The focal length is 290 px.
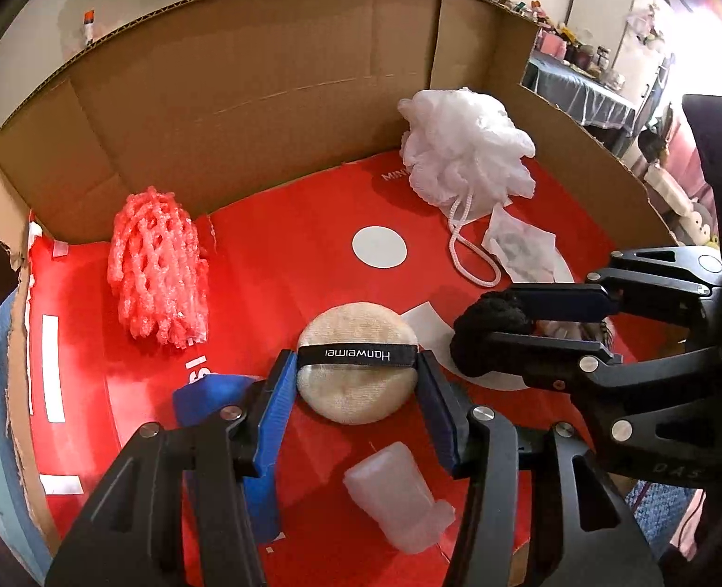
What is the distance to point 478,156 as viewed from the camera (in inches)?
5.79

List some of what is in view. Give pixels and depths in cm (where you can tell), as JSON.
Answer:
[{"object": "pink foam net", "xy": [158, 275]}, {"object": "white sachet", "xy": [520, 247], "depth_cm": 15.8}, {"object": "translucent white sleeve", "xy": [394, 490], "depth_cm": 8.6}, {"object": "cardboard box", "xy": [263, 93], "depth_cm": 12.2}, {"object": "white bath pouf", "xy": [464, 149], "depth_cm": 14.7}, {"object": "round beige powder puff", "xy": [357, 359], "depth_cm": 10.7}]

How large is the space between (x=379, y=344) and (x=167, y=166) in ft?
0.485

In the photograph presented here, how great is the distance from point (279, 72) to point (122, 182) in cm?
10.7

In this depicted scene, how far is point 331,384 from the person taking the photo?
0.108 meters

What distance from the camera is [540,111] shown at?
154mm

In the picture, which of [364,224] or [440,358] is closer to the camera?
[440,358]

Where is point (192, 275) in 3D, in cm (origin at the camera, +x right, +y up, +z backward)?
(-8.0, 0.8, -12.0)

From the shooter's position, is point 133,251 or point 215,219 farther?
point 215,219

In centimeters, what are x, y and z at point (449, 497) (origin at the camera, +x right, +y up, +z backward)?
(3.9, -9.0, -9.9)

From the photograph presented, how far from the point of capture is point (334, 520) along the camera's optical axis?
94 mm

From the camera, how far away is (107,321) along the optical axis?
4.38 inches

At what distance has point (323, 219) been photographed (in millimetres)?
169

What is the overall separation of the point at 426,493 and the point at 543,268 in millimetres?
144

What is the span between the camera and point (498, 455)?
2.29 inches

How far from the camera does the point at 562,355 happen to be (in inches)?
3.25

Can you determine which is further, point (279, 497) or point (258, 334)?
point (258, 334)

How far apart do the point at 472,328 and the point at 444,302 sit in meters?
0.032
